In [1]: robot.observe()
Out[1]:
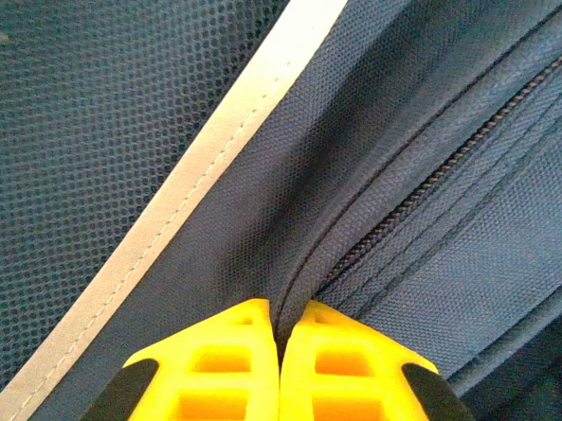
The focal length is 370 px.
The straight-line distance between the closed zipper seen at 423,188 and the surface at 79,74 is 3.4 inches.
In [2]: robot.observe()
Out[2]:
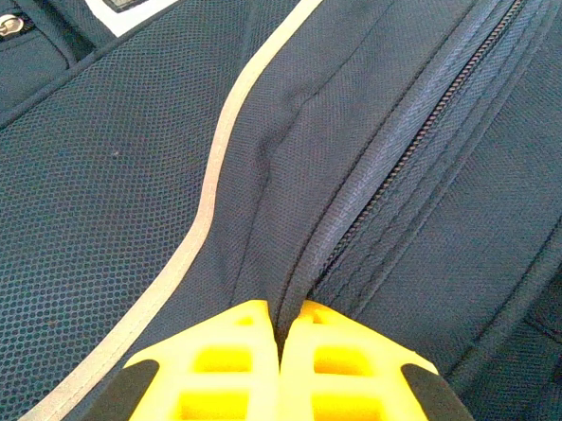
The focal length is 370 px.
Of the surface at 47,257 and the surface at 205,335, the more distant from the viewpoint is the surface at 47,257.
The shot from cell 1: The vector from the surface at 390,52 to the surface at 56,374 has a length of 5.1 inches.
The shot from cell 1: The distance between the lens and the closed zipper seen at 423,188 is 3.5 inches.
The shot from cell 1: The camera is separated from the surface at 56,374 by 4.2 inches.
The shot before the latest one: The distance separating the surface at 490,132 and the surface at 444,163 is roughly 0.5 inches.
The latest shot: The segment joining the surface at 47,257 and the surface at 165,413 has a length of 3.9 inches.
